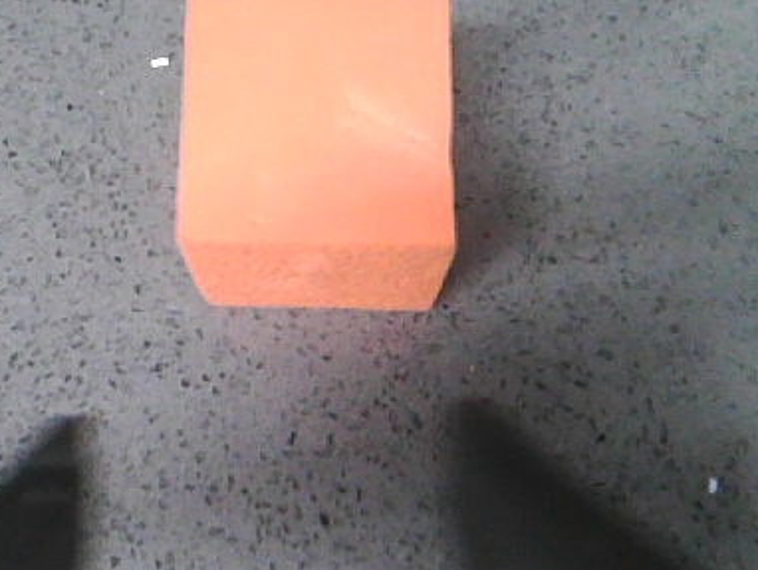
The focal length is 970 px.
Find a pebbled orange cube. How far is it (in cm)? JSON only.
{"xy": [318, 84], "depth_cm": 21.5}
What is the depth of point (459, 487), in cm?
11.5
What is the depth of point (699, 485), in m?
0.240
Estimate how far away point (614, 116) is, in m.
0.274
